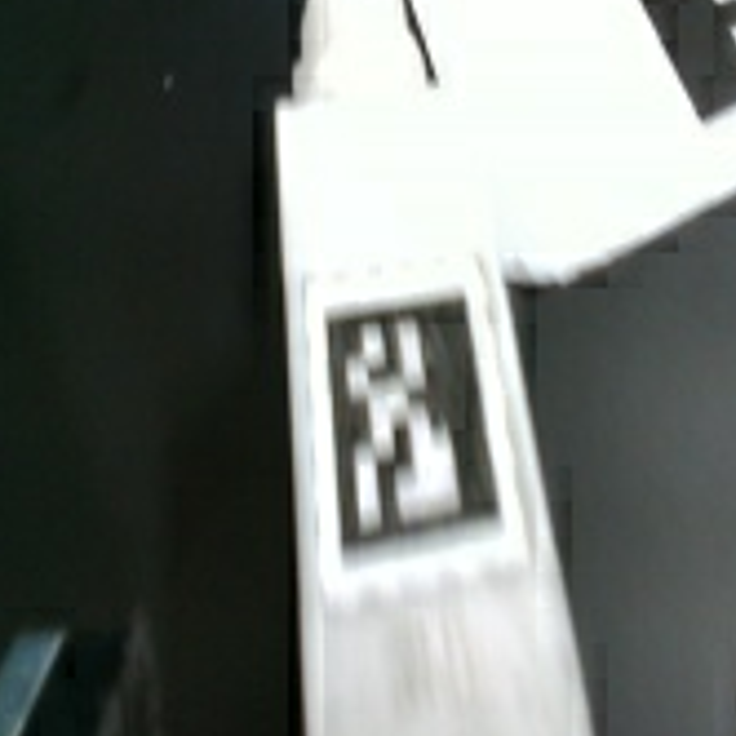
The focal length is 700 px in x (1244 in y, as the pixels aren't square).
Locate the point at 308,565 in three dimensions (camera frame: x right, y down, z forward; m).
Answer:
(-0.007, 0.012, 0.080)

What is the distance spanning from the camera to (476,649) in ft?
0.25

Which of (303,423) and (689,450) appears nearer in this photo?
(303,423)

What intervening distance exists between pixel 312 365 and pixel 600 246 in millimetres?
77

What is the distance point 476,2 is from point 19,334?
0.10 meters

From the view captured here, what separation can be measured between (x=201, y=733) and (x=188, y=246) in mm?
54

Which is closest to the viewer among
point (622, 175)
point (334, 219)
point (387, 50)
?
point (334, 219)

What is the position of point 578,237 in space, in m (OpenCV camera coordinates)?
(0.043, -0.015, 0.140)

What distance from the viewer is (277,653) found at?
0.11 metres

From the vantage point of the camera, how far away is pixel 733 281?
138 mm

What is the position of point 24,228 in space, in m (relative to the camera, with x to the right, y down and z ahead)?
(-0.066, -0.015, 0.139)

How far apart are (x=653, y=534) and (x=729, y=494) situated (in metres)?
0.02

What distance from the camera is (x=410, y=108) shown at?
0.10 m

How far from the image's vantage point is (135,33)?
157mm

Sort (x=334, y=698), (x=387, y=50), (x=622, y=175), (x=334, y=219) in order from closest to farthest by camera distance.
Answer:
1. (x=334, y=698)
2. (x=334, y=219)
3. (x=387, y=50)
4. (x=622, y=175)

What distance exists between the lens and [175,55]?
15.5 cm

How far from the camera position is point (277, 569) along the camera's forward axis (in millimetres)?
117

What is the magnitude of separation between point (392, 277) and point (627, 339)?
6.3 centimetres

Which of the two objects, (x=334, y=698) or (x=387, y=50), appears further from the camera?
(x=387, y=50)

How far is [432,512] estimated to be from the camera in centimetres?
8.1

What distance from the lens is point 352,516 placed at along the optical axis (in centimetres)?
8.1

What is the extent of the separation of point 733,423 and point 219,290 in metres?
0.10

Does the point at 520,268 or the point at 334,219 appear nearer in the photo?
the point at 334,219
